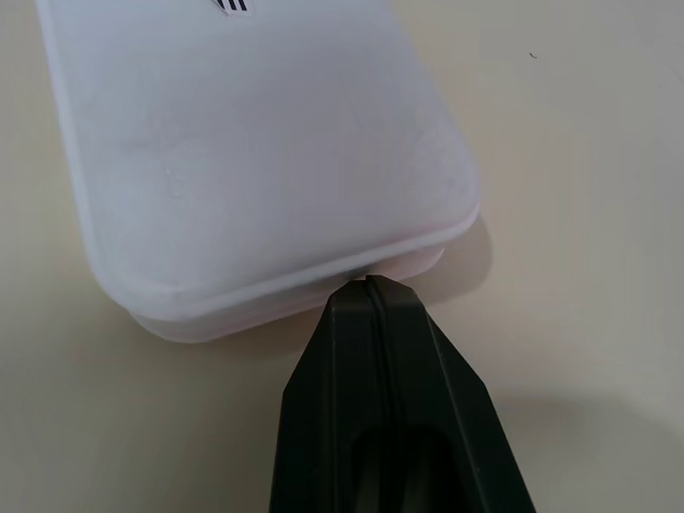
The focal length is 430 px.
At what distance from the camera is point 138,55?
93 millimetres

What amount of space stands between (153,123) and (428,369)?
7.2 cm

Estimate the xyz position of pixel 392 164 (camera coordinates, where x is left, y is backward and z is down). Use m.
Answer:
(-0.011, -0.094, -0.020)

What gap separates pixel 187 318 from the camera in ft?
0.25

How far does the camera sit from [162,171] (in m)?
0.08

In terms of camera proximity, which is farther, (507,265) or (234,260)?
(507,265)

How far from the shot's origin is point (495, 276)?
0.12 metres

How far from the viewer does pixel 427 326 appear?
0.07 metres

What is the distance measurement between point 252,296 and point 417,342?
0.03m

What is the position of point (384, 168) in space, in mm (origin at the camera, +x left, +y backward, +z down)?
(-9, -93, -19)

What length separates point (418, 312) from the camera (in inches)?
2.82

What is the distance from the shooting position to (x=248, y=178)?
0.09m

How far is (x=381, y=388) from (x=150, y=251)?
49 millimetres

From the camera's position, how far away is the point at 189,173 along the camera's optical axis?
8.5 cm

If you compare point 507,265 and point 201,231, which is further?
point 507,265

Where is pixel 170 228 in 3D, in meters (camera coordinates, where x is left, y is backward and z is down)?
(0.032, -0.080, -0.005)

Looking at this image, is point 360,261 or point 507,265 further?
point 507,265

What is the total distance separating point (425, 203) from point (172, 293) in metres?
0.05

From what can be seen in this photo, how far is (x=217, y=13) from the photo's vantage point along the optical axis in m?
0.10

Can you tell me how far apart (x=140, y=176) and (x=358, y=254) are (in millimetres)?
45
